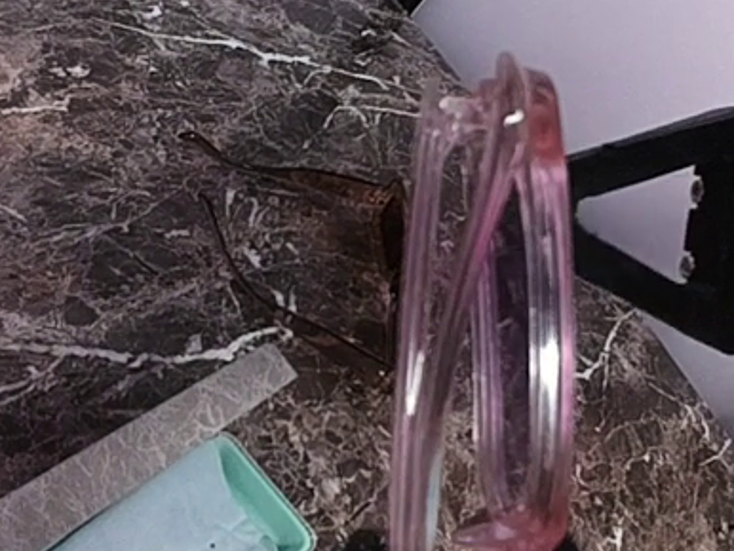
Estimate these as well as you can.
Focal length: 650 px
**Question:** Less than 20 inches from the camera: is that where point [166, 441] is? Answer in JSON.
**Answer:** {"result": true}

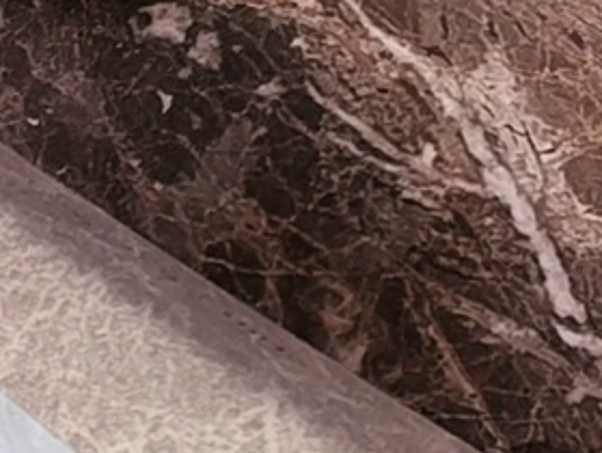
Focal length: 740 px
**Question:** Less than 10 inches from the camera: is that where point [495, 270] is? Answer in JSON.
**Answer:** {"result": true}

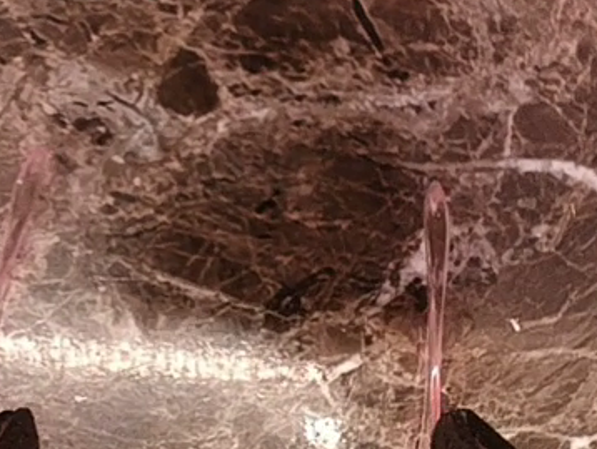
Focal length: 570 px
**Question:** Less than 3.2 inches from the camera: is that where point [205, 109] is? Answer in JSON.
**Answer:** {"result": false}

